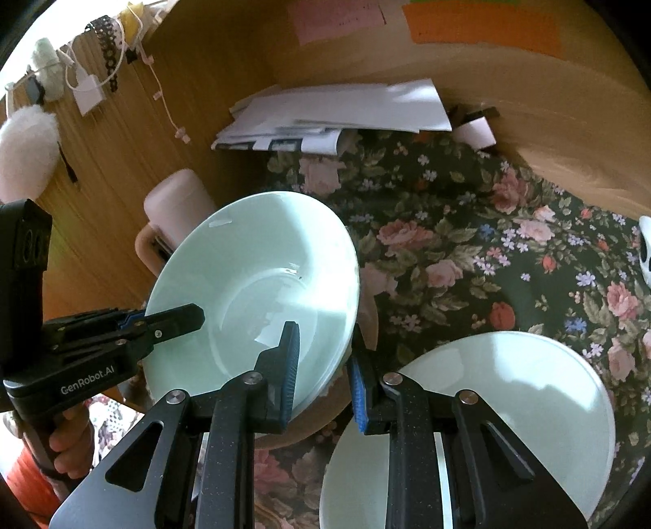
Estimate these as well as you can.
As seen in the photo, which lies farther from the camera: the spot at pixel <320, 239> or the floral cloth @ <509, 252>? floral cloth @ <509, 252>
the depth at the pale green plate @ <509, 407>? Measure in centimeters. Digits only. 11.4
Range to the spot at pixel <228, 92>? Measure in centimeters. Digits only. 30.7
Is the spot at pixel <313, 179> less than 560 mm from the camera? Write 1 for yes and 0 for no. 1
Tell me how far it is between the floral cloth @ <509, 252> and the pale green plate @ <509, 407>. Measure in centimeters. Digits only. 15.2
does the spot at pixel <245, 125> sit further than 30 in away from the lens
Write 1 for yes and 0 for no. 0
